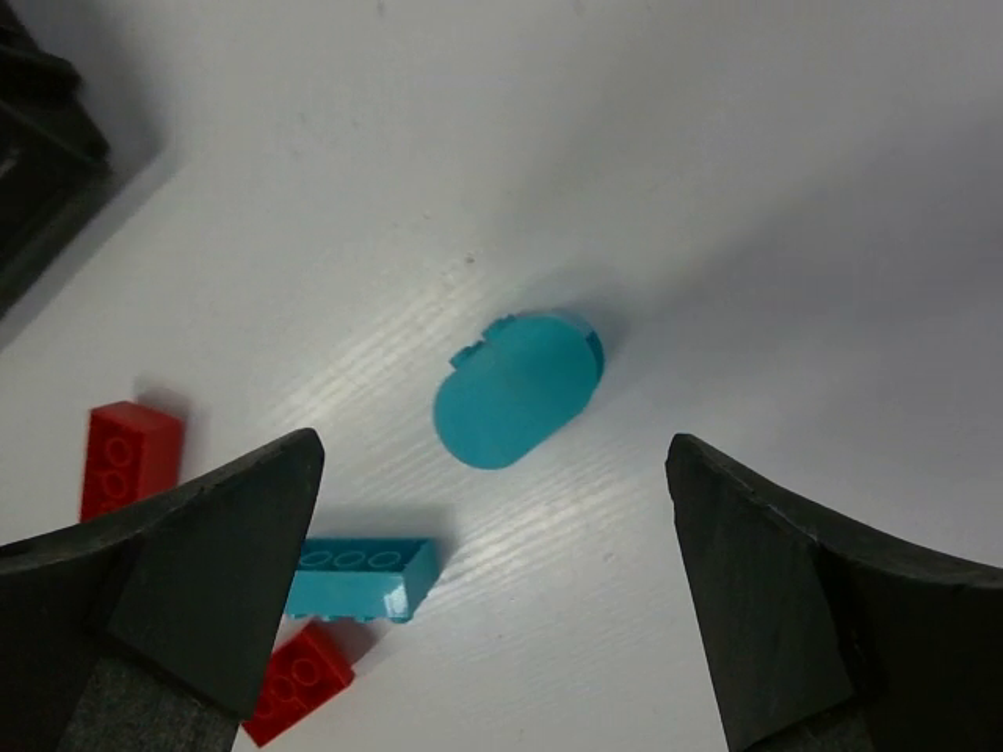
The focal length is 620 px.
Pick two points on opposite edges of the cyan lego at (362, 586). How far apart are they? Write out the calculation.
Actual size ≈ 3.6 cm
Edges: (362, 539), (362, 621)
Size in the image = 621 - 539 = 82 px
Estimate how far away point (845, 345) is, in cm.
21.4
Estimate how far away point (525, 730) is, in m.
0.27
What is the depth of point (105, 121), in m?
0.27
